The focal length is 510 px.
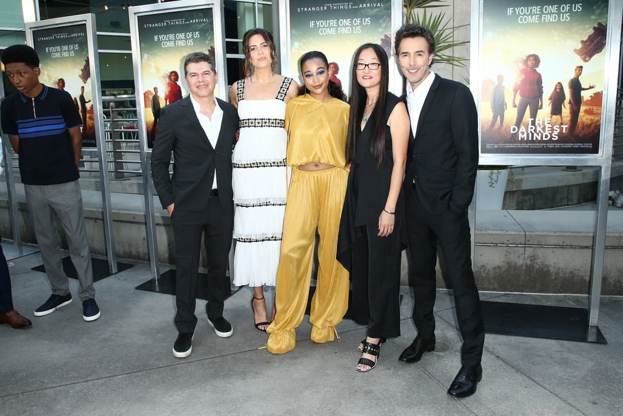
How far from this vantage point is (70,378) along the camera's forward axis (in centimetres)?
317

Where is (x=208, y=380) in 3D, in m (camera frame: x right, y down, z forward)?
(-0.63, 1.06, 3.12)

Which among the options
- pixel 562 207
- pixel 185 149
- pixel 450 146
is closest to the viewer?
pixel 450 146

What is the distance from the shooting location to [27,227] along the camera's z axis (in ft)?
21.3

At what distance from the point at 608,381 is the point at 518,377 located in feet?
1.66

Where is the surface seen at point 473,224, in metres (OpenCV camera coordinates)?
(1.30, 0.14, 4.08)

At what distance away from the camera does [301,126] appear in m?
3.26

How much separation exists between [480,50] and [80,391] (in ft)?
11.5

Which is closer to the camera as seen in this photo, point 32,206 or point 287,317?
point 287,317

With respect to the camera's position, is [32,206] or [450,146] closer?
[450,146]

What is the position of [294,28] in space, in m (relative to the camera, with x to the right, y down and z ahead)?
(-0.14, -1.51, 4.27)

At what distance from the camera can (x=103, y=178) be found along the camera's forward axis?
5.18m

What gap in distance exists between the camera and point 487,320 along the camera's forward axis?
12.7 feet

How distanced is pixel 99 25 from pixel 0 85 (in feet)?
34.6

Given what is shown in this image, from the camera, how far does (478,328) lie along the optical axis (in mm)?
2928

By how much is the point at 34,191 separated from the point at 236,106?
1.86 metres

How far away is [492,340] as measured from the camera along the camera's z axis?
3551 millimetres

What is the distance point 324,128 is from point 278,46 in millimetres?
1593

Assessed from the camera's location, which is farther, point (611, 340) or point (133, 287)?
point (133, 287)

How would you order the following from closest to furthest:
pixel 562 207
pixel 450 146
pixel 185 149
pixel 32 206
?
pixel 450 146 < pixel 185 149 < pixel 32 206 < pixel 562 207

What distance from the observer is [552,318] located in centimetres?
388

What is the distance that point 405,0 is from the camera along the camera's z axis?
512cm

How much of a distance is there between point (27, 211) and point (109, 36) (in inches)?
432
